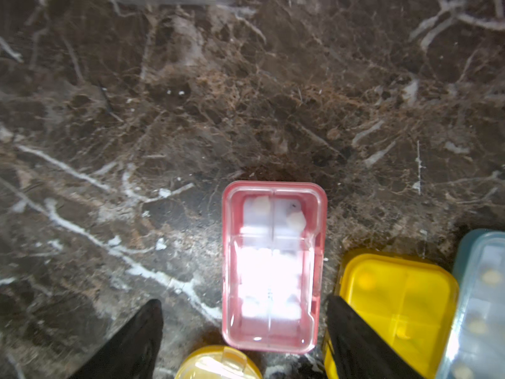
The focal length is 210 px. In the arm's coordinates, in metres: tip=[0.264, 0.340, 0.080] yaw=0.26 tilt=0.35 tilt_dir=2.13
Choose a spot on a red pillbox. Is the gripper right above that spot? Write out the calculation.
Red pillbox: pixel (274, 263)
Where the gripper would land: (254, 254)
Error right in the picture ≈ 0.013 m
Error up in the picture ≈ -0.005 m
Picture right, in the arm's axes = (cos(yaw), sin(yaw)) = (cos(0.26), sin(0.26)) = (0.966, 0.257)
Picture up, in the arm's axes = (-sin(yaw), cos(yaw)) = (-0.257, 0.966)
Move = error right * picture right + error up * picture up = 0.013 * (0.966, 0.257) + (-0.005) * (-0.257, 0.966) = (0.014, -0.001) m
Target = tip + move = (0.264, 0.340) + (0.014, -0.001) = (0.278, 0.339) m
Length of the move = sqrt(0.014^2 + (-0.001)^2) = 0.014 m
Lined up (within 0.02 m)? 0.014 < 0.02, so yes
